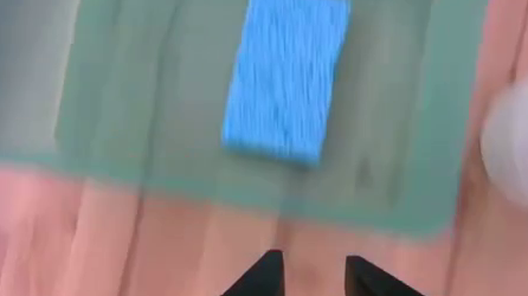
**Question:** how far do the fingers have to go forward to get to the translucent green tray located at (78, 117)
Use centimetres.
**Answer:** 15.3

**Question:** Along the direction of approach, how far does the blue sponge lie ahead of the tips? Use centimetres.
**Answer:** 14.6

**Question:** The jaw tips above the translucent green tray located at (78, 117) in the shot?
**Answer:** no

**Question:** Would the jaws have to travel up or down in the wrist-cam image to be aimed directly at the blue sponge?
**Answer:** up

